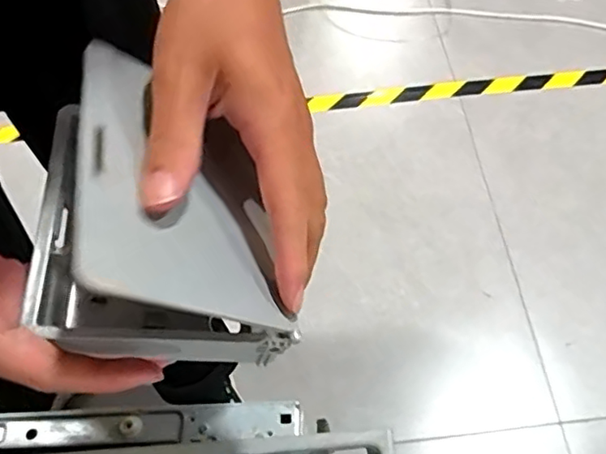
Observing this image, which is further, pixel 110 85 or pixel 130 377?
pixel 110 85

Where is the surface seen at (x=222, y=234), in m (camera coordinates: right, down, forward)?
(-0.033, 0.004, 0.257)

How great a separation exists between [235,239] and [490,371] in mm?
819

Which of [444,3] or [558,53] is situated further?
[444,3]

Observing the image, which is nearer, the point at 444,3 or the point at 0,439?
the point at 0,439

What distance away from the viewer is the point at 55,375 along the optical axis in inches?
8.98

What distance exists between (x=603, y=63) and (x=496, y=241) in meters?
0.566

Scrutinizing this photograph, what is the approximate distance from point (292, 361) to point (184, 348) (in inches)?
29.70

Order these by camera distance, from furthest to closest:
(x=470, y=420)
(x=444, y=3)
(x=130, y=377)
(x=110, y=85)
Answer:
(x=444, y=3) > (x=470, y=420) > (x=110, y=85) > (x=130, y=377)

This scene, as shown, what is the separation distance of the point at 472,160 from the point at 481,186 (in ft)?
0.226

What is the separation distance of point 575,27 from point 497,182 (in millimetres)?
527

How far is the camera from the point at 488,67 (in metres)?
1.408

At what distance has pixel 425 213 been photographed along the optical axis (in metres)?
1.148

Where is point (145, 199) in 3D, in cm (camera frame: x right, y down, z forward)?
(-5.9, -1.0, 23.5)

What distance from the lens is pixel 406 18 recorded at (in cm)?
150.8

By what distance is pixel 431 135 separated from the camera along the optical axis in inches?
50.04

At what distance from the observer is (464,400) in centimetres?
94.2

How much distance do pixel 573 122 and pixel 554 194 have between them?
0.666 ft

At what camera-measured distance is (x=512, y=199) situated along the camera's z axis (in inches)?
45.43

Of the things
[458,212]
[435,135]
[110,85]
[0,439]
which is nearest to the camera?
[110,85]

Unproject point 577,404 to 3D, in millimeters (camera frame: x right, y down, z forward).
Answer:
(439, 285, 903)

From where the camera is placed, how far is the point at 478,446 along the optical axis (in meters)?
0.893

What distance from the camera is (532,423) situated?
900mm
